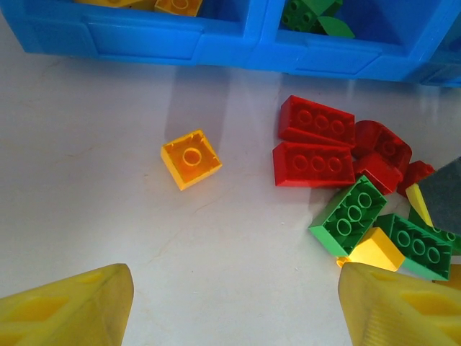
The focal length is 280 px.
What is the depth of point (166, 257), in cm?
19.3
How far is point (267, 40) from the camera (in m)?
0.198
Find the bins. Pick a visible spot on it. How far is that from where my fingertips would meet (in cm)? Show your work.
Where the fingertips would meet: at (235, 278), depth ≈ 9.4 cm
Bins: at (145, 39), depth ≈ 18.4 cm
Forward = object depth − fingertip depth = 18.4 − 9.4 = 9.0 cm
Right of the fingertips ≈ -5.8 cm
Down from the fingertips ≈ -12.2 cm
Straight-line distance = √(forward² + right² + down²) = √(9.0² + (-5.8)² + (-12.2)²) = 16.2 cm
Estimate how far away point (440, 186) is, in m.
0.195
